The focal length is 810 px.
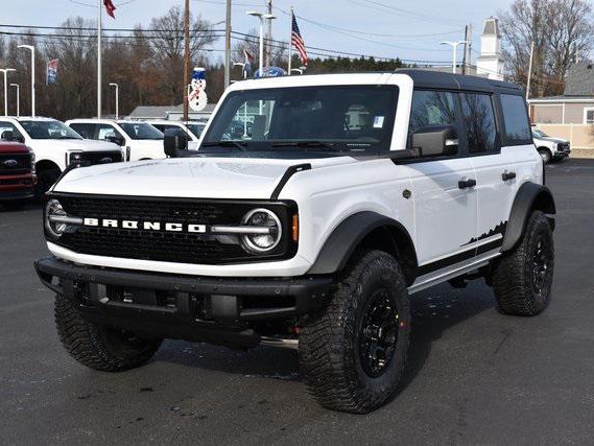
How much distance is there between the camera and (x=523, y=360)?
18.2 feet

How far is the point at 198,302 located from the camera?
4.01 m

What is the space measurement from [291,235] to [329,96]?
1.82 m

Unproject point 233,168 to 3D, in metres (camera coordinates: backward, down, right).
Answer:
(-4.46, -0.30, -0.35)

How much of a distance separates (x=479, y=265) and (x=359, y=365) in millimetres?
2145

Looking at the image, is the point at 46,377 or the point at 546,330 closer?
the point at 46,377

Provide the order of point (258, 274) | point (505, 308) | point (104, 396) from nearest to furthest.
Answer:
point (258, 274)
point (104, 396)
point (505, 308)

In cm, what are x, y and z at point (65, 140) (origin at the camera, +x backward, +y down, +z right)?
(-1778, -181, -509)

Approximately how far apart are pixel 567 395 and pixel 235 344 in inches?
81.1

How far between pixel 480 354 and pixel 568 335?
0.99 metres

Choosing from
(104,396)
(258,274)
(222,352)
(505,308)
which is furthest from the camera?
(505,308)

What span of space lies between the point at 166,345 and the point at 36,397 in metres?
1.28

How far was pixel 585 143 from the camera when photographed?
6321 centimetres

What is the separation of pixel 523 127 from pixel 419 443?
12.9 ft

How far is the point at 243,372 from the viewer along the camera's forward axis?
524cm

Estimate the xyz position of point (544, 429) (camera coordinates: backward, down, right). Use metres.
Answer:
(-4.23, 1.08, 1.29)

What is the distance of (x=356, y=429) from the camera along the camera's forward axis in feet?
13.8

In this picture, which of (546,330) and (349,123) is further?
(546,330)

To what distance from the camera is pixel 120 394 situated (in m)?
4.83

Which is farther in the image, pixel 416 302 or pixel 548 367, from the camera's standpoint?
pixel 416 302

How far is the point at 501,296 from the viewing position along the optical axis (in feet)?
22.0

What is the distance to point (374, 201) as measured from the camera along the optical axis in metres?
4.51

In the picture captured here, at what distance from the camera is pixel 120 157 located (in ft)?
58.9
